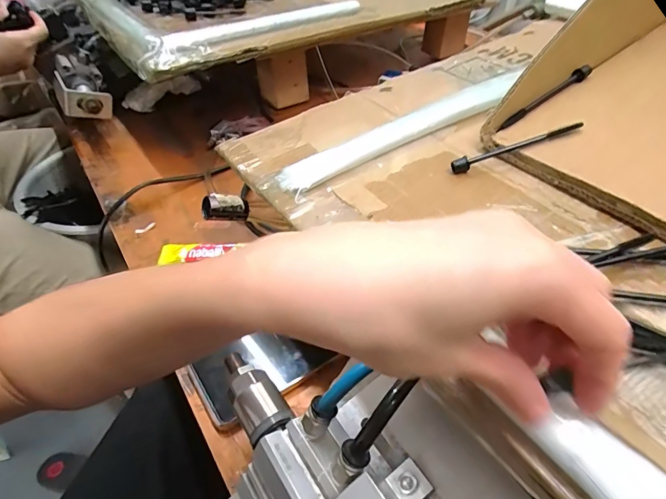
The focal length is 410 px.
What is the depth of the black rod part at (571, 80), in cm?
34.0
